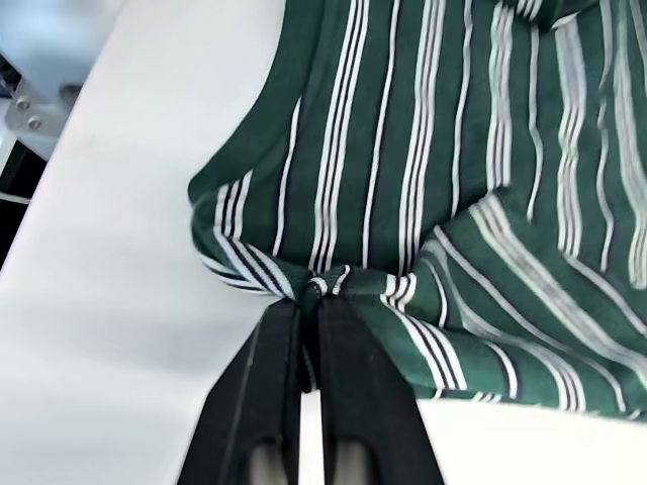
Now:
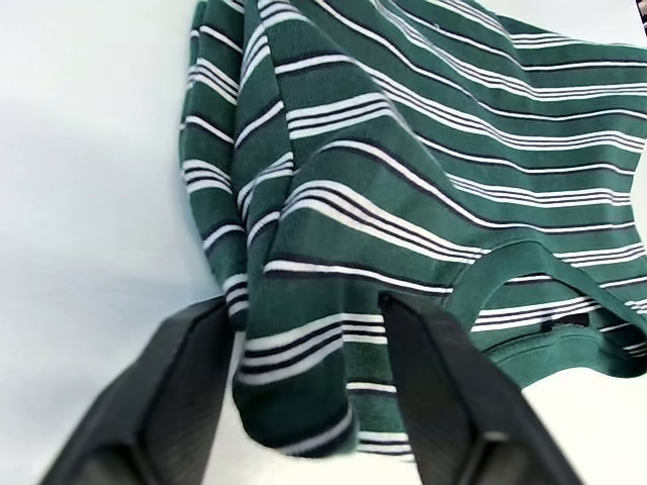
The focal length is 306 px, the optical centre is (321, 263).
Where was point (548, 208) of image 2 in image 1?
out of view
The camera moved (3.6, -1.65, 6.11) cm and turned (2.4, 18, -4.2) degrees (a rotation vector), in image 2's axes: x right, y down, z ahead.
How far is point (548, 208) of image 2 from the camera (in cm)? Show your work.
In image 1: out of view, so can't triangulate
Depth by eye ≈ 18.0 cm
